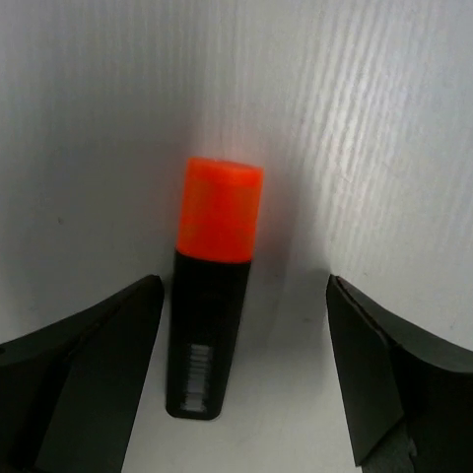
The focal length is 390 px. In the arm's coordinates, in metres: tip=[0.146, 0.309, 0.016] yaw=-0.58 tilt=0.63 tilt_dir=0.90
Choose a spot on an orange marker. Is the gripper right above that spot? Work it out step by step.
Orange marker: at (223, 189)
Where the gripper would land: (243, 285)
Gap right in the picture ≈ -0.007 m
Gap up in the picture ≈ 0.038 m
Picture right, in the arm's axes = (cos(yaw), sin(yaw)) = (cos(-0.58), sin(-0.58)) = (0.836, -0.548)
Picture up, in the arm's axes = (-sin(yaw), cos(yaw)) = (0.548, 0.836)
Move = gap right × picture right + gap up × picture up = -0.007 × (0.836, -0.548) + 0.038 × (0.548, 0.836) = (0.015, 0.036) m
New position = tip + move = (0.146, 0.309) + (0.015, 0.036) = (0.161, 0.345) m
Length of the move = √(0.015² + 0.036²) = 0.039 m
Lined up (within 0.02 m)? 0.039 ≥ 0.02, so no
